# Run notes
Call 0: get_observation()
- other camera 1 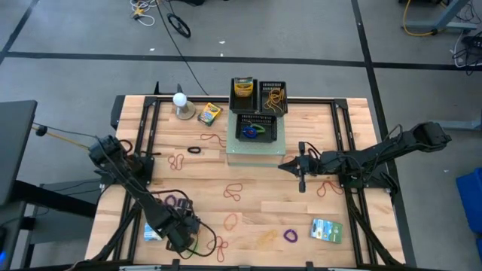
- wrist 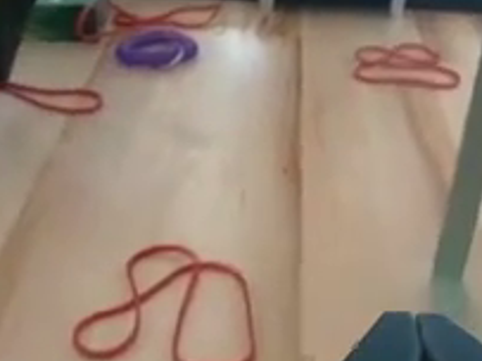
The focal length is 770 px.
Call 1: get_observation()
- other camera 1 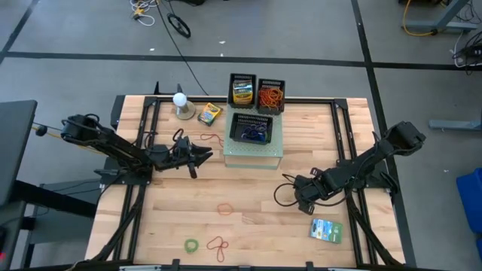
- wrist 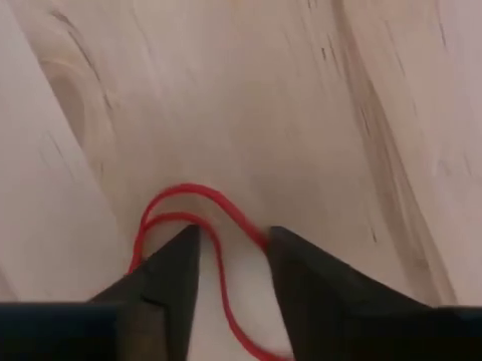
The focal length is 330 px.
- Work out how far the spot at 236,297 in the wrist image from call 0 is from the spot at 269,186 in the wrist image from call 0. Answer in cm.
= 8.9
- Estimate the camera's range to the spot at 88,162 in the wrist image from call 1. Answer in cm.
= 9.6
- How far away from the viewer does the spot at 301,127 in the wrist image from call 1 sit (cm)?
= 10.0
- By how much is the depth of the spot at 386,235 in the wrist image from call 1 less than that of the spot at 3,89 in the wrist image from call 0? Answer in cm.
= 39.4
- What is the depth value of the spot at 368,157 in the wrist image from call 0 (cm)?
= 44.0
